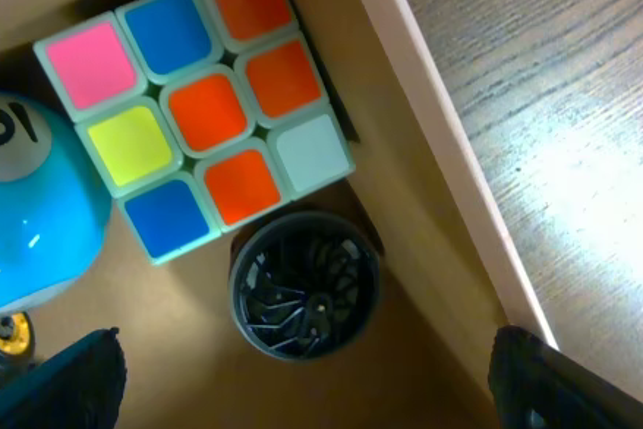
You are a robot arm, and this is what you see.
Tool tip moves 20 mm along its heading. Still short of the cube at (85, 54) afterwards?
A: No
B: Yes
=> B
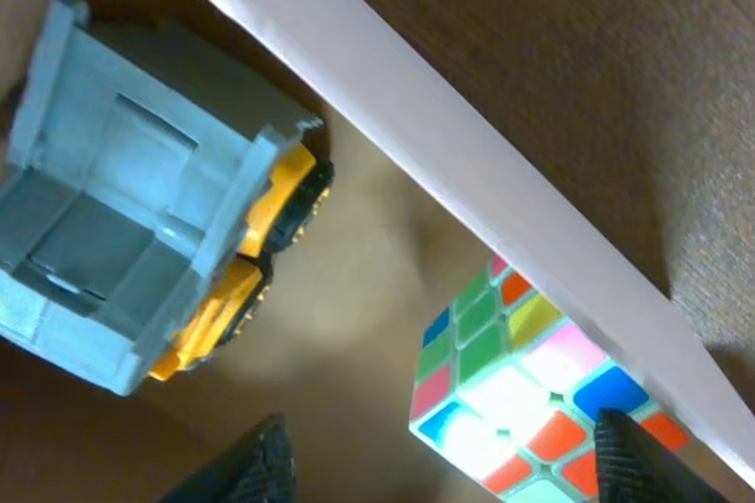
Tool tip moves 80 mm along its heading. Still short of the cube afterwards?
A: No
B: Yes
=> A
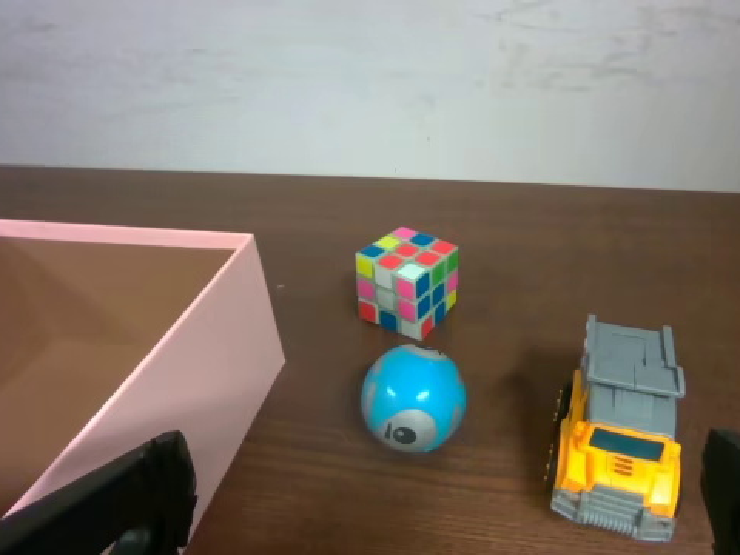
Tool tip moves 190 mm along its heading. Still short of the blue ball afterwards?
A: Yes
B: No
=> B
